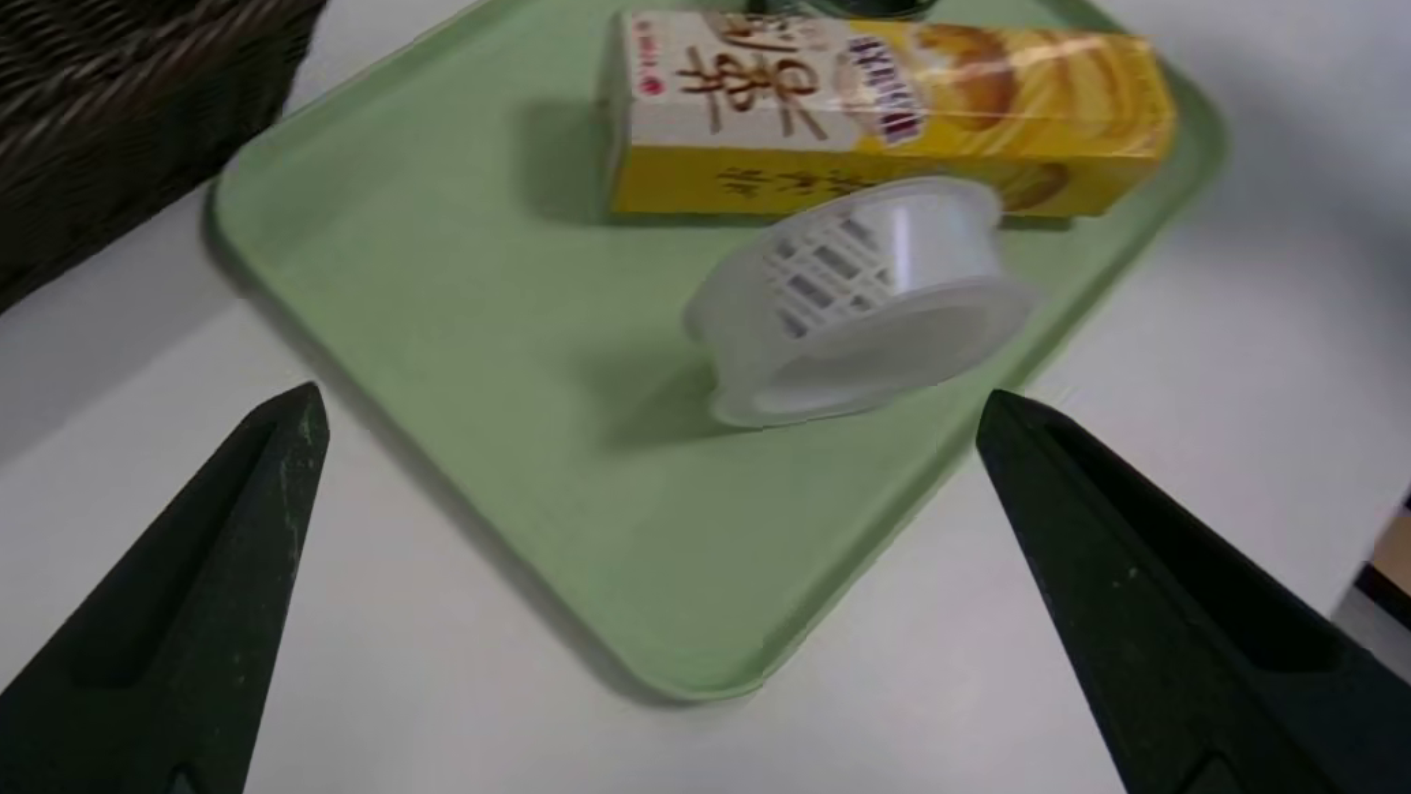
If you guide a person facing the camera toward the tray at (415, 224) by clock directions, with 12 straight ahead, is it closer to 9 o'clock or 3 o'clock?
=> 3 o'clock
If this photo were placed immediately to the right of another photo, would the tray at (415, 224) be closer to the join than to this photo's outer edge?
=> yes
